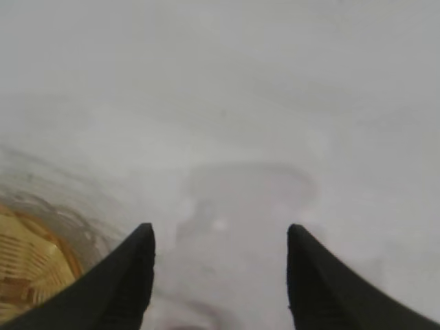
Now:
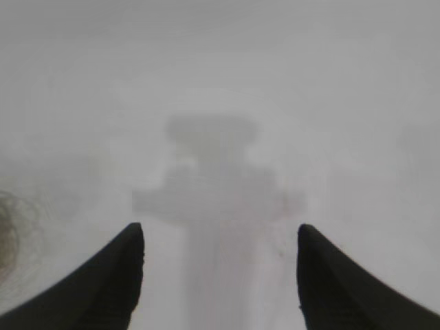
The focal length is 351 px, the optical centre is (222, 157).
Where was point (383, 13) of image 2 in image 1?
out of view
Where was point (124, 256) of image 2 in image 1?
on the gripper
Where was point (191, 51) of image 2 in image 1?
[409, 112]
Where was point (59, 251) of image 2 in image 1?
out of view
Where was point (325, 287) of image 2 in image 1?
on the gripper
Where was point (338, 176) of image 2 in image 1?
out of view
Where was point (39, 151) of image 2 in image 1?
[163, 196]
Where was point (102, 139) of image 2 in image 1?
[250, 202]
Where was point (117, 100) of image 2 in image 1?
[285, 155]
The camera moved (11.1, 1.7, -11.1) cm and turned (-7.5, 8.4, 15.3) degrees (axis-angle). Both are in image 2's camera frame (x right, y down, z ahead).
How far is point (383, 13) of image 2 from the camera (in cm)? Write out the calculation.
Match in image 1: out of view, so can't triangulate
Estimated depth ≈ 38.5 cm
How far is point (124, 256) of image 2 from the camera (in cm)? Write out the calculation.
Match in image 1: it moves with the camera, so can't triangulate
Estimated depth ≈ 9.7 cm
